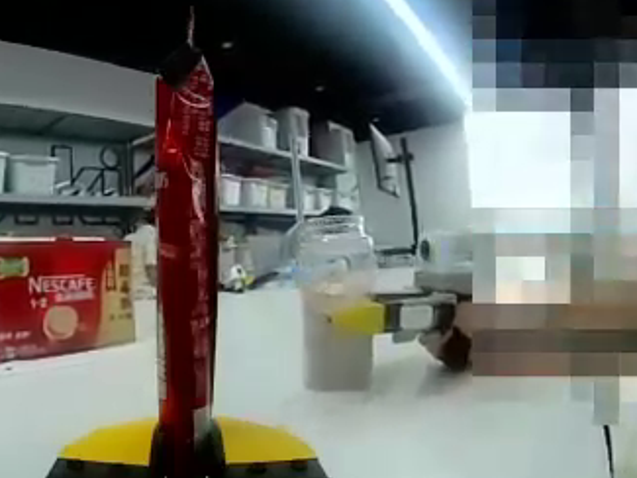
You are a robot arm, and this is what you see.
> How far away does the surface at (236, 47) sit from the point where this was shot, in m? A rough figure will do.
3.3 meters
> which of the surface at (204, 159) and the surface at (32, 312) does the camera see from farther away
The surface at (32, 312)
> Distance between the surface at (81, 77) and the surface at (224, 357) please
Measure in m. A rough figure will do.
3.1 meters
> Which is farther from the spot the photo was taken from, the surface at (224, 357) or the surface at (392, 153)?
The surface at (392, 153)
